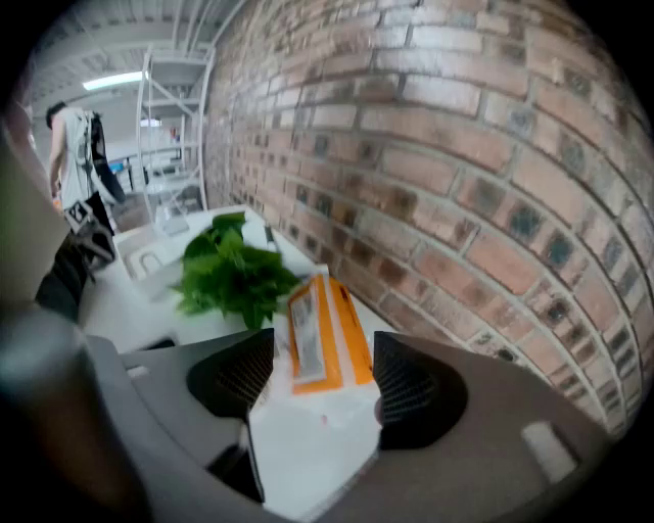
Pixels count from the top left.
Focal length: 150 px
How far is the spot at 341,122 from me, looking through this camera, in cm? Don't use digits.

Twenty-three centimetres.

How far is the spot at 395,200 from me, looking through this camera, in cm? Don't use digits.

Twenty-three centimetres.

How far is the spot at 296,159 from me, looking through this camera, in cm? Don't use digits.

Thirty-four centimetres.

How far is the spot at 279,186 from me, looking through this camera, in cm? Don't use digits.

Forty-two centimetres.

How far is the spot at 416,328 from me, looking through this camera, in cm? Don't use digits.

Twenty-six centimetres.

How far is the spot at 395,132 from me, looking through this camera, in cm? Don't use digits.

Nineteen centimetres.

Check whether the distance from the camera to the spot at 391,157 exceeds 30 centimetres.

No.

